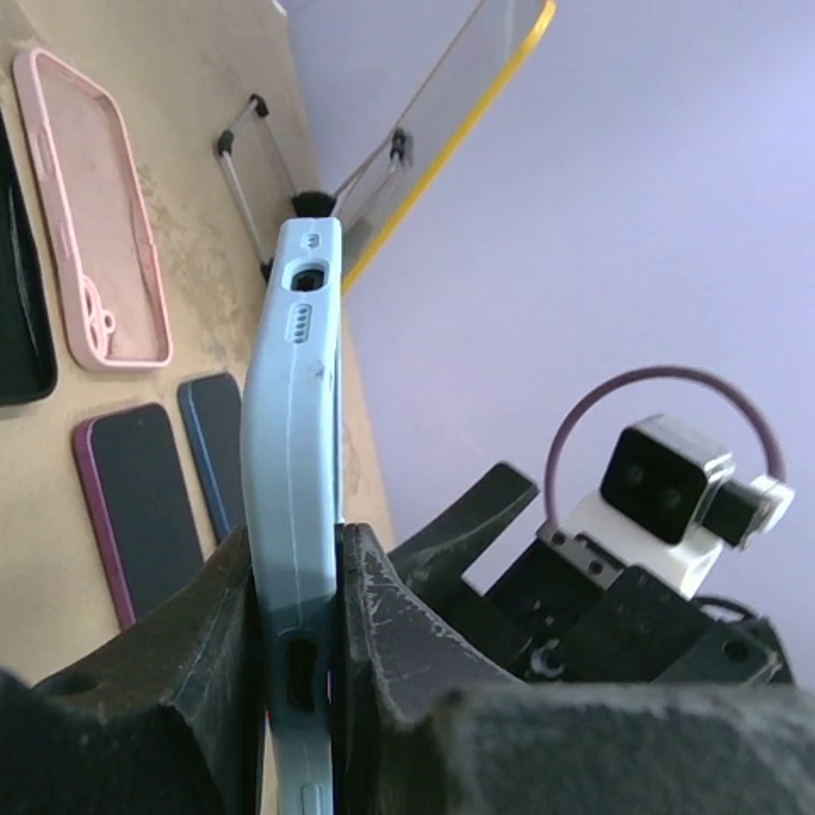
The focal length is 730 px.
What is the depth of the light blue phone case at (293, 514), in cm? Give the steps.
Physical size ≈ 1.3 cm
Opposite edges: (244, 514), (341, 515)
Size in the image = √((341 - 244)² + (515 - 514)²) = 97 px
Distance from the camera = focal length × physical size / size in the image = 730 × 1.3 / 97 = 9.8 cm
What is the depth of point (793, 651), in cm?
71.2
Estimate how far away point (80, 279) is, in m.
0.32
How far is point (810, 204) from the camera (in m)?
0.71
